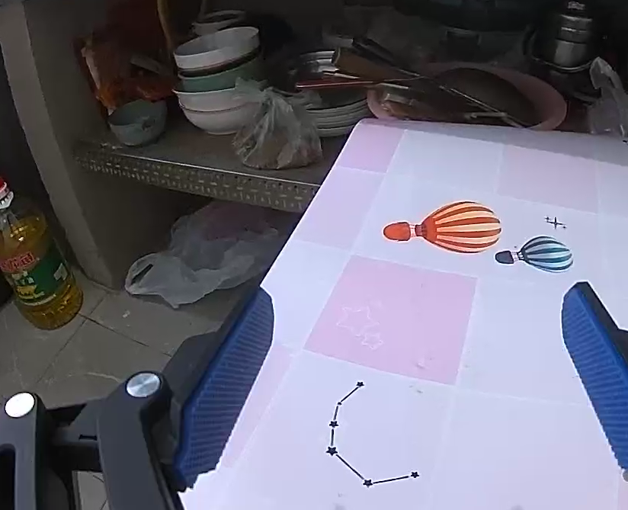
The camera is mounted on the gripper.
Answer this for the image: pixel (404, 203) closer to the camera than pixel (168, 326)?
Yes
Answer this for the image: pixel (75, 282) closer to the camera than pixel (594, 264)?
No
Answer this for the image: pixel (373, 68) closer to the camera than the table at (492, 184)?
No
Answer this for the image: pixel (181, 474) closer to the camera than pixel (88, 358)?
Yes
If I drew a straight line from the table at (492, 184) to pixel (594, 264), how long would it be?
12.4 centimetres
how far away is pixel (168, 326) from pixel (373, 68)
65.5 centimetres
